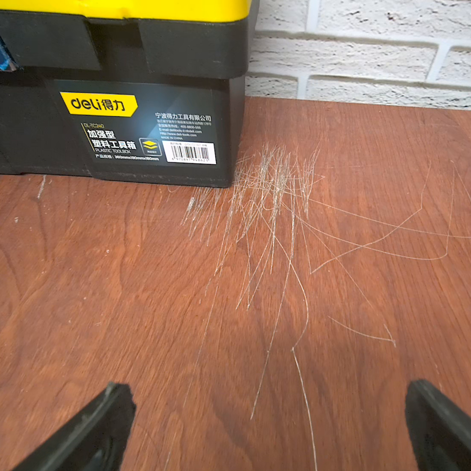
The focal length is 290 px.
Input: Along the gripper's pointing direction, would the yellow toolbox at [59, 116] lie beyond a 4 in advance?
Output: Yes.
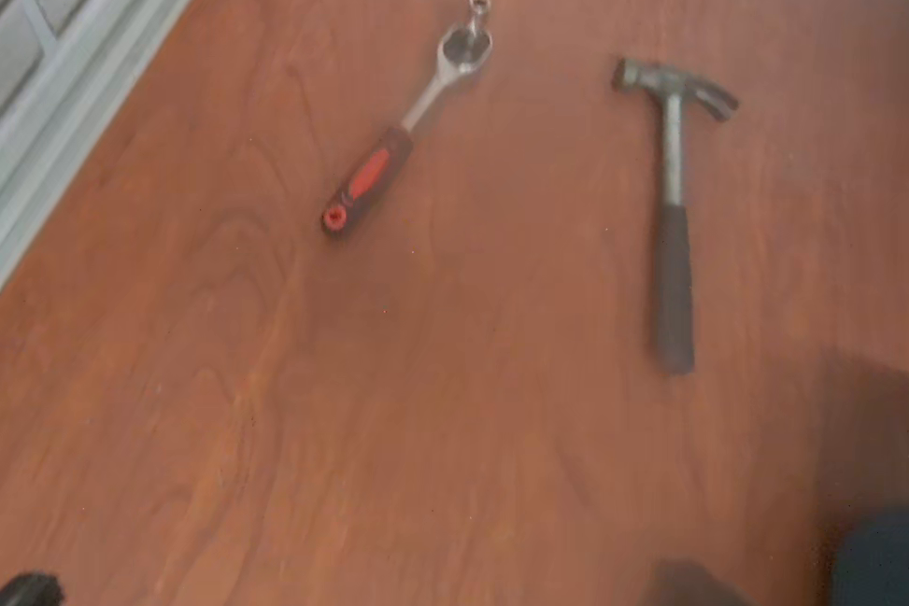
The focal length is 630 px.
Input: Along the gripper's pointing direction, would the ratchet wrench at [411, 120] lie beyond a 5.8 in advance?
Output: Yes.
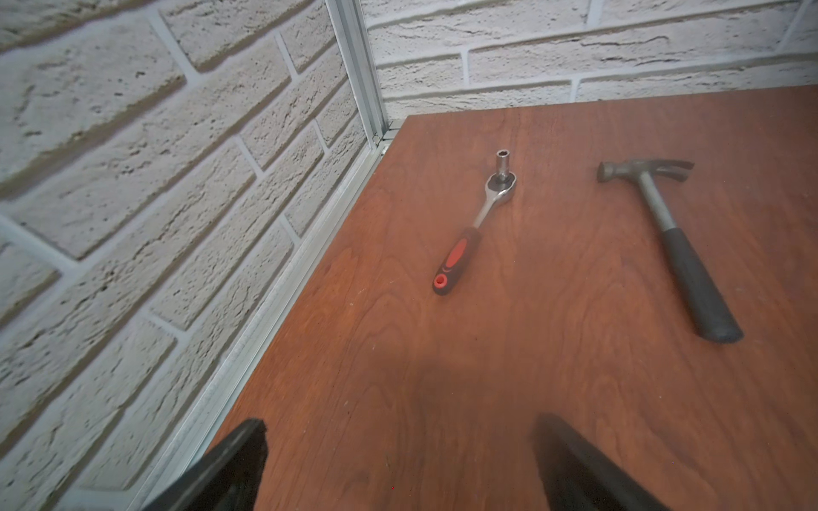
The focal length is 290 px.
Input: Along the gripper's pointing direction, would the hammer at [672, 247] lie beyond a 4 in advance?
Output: Yes.
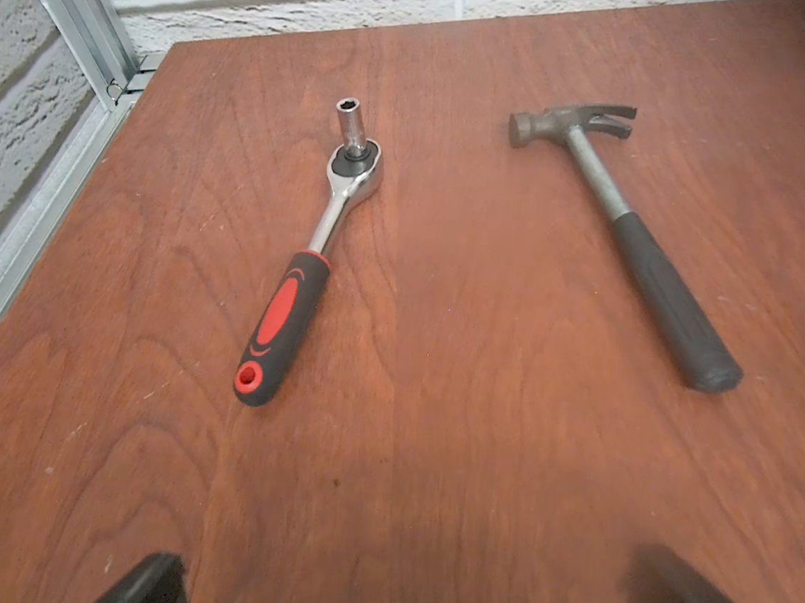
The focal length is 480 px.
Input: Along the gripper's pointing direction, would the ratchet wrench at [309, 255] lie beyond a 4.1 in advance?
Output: Yes.
